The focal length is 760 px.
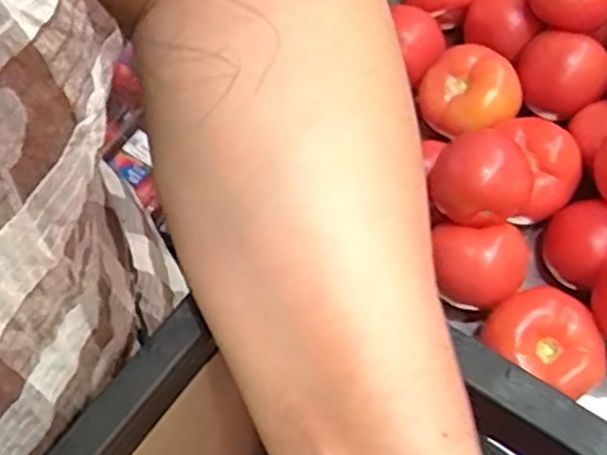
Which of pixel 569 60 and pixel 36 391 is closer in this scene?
pixel 36 391

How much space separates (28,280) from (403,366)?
0.111 metres

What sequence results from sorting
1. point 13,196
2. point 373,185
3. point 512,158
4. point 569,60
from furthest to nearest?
point 569,60 → point 512,158 → point 373,185 → point 13,196

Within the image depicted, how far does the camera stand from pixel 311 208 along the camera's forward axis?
22.7 cm

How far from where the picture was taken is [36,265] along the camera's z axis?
0.214 metres

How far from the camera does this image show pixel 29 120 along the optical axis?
189mm

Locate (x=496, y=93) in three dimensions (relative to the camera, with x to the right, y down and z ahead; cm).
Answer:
(14.6, -10.2, 57.1)

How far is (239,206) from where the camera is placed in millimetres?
236

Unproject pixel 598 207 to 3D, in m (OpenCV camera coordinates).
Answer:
(0.204, -0.014, 0.520)

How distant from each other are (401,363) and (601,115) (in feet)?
1.308

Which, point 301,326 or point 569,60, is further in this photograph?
point 569,60

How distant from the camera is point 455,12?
0.638 meters

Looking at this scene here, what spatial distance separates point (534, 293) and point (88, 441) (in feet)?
1.079

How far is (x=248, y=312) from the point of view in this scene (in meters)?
0.240

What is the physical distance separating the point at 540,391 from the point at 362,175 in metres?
0.103

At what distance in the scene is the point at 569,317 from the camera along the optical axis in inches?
19.36

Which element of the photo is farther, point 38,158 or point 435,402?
point 435,402

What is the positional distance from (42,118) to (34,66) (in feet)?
0.042

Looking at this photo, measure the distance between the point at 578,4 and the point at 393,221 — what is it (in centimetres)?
38.4

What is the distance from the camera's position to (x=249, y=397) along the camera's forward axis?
0.245 meters

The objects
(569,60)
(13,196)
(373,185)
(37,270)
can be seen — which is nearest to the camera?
(13,196)

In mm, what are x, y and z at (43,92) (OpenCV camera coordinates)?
(-65, -34, 194)

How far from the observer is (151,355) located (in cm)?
27.8
